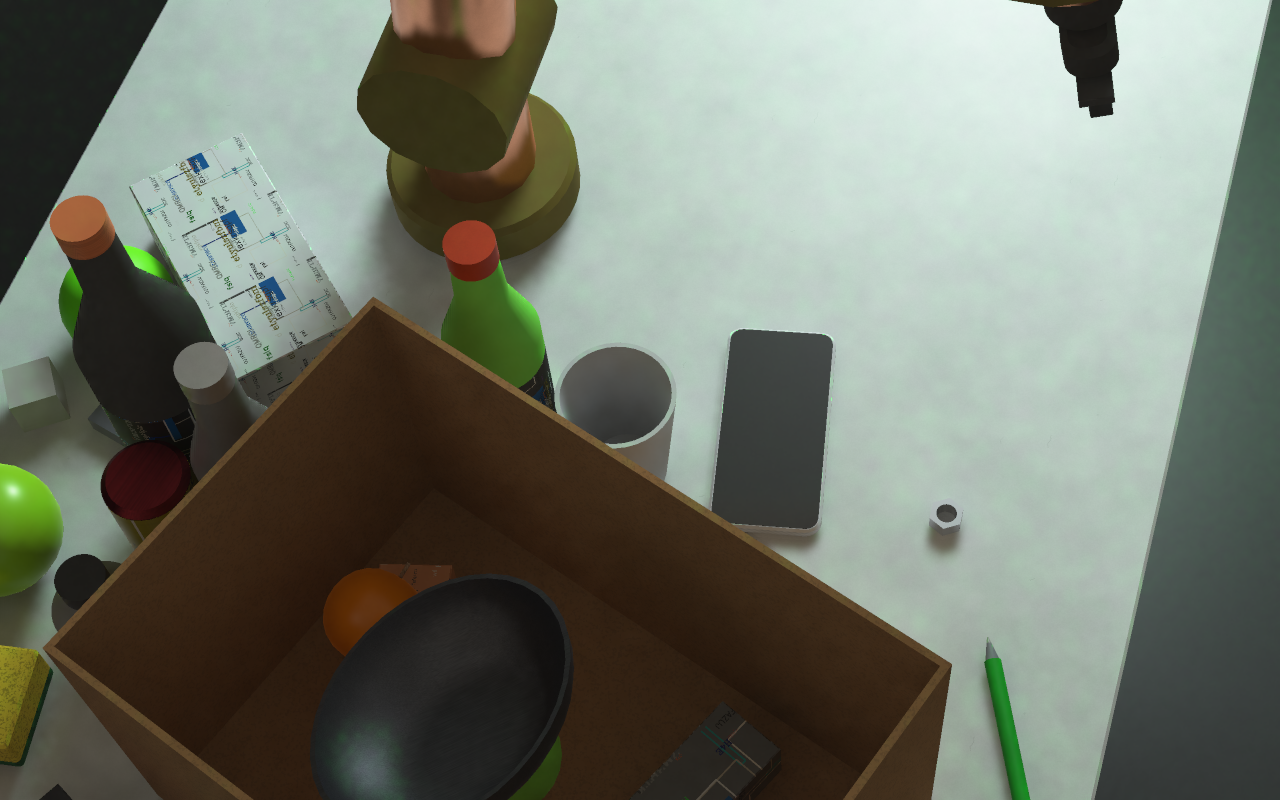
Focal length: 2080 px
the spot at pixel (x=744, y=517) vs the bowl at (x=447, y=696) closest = the bowl at (x=447, y=696)
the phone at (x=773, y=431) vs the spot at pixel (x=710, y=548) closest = the spot at pixel (x=710, y=548)
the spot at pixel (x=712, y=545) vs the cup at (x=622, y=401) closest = the spot at pixel (x=712, y=545)
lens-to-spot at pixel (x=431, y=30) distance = 1.3 m
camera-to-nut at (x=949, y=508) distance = 1.3 m
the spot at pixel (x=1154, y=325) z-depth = 1.4 m
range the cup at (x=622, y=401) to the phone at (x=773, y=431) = 0.1 m
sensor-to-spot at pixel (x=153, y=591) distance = 1.1 m
